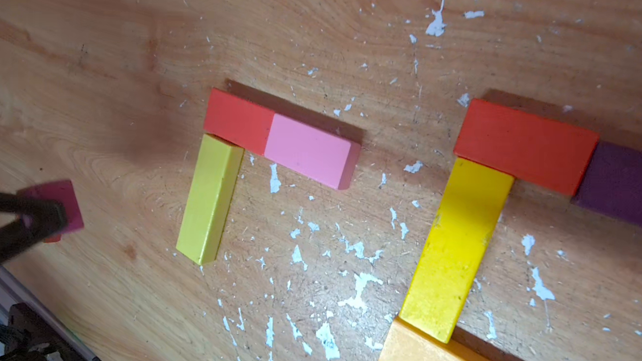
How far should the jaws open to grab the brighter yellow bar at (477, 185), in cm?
2.9 cm
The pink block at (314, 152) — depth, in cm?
20.7 cm
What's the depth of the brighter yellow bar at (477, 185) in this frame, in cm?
17.0 cm
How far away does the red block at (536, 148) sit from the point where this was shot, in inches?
6.2 in
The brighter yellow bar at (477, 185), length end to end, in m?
0.089 m
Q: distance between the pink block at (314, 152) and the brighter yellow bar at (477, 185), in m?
0.099 m
